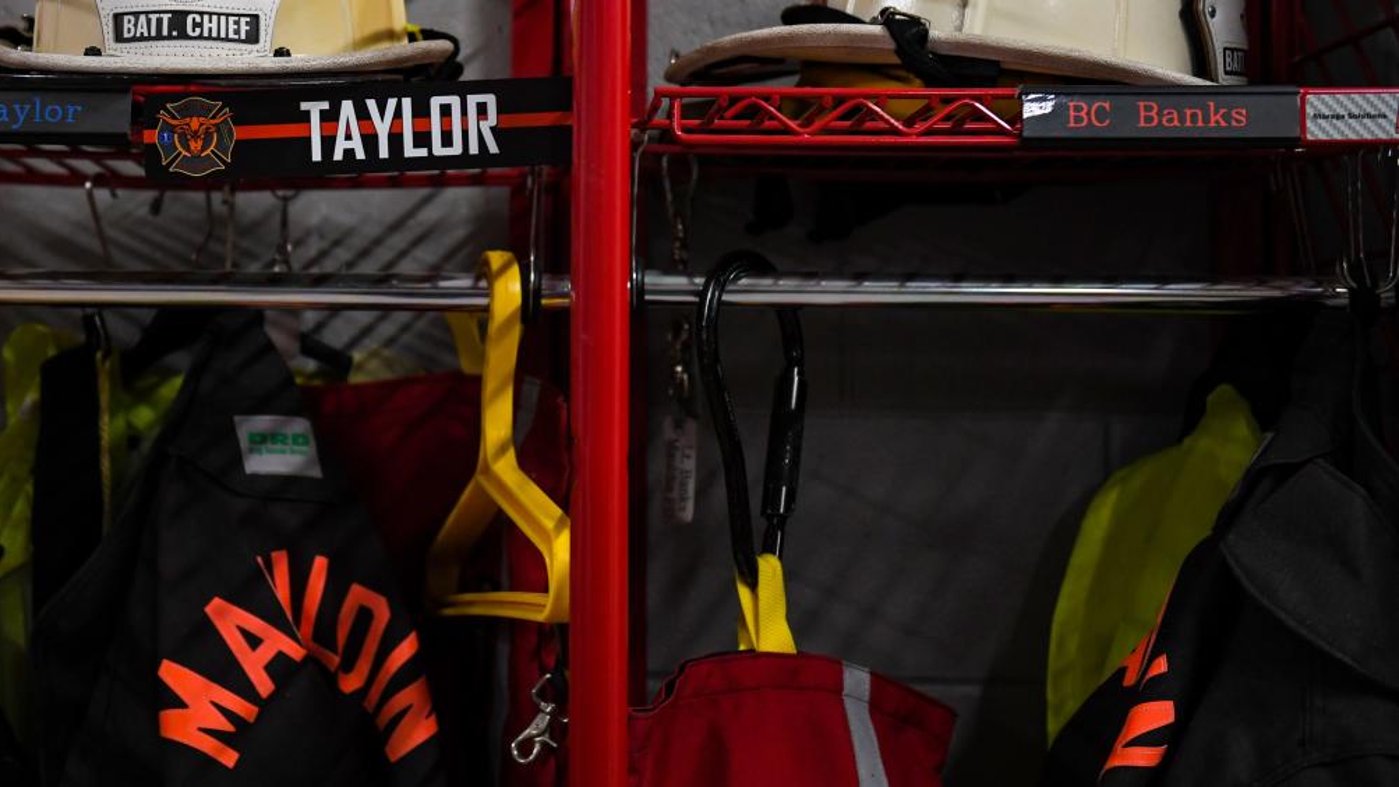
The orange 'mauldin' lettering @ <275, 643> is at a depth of 4 ft.
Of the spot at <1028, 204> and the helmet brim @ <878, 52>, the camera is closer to the helmet brim @ <878, 52>.
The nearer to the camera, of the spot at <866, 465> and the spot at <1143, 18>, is the spot at <1143, 18>.
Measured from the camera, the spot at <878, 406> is 5 ft away.
